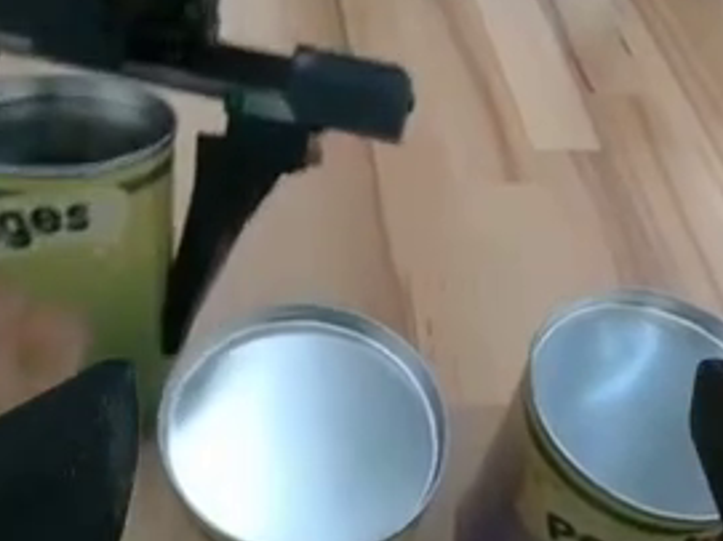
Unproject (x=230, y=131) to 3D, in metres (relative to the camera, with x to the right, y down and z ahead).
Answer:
(-0.037, -0.039, 0.240)

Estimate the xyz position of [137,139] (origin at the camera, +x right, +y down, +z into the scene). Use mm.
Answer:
(-63, -37, 242)

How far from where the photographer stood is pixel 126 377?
0.101 meters

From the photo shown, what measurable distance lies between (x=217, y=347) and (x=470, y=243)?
0.242 meters

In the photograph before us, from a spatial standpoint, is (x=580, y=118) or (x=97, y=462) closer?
(x=97, y=462)

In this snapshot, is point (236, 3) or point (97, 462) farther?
point (236, 3)

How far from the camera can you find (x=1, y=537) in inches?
2.82

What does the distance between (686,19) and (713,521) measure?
18.77 inches

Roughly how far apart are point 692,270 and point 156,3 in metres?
0.320

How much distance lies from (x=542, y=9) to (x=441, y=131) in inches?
6.15

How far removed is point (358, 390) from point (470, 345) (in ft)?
0.629

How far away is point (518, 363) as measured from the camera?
1.295 feet

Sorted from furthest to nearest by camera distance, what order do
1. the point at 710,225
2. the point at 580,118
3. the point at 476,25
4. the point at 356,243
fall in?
the point at 476,25
the point at 580,118
the point at 710,225
the point at 356,243

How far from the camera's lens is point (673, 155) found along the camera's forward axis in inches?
19.71

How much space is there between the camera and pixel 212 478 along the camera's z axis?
0.641 ft

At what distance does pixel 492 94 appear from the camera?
0.518 m

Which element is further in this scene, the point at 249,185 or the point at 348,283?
the point at 348,283

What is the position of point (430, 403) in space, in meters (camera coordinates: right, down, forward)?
(0.017, 0.033, 0.216)

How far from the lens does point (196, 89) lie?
251 mm

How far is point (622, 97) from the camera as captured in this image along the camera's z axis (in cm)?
53.0

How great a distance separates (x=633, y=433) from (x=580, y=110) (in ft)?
1.107

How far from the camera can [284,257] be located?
41.9cm

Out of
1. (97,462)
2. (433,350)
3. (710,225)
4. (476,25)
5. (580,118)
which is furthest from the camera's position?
(476,25)
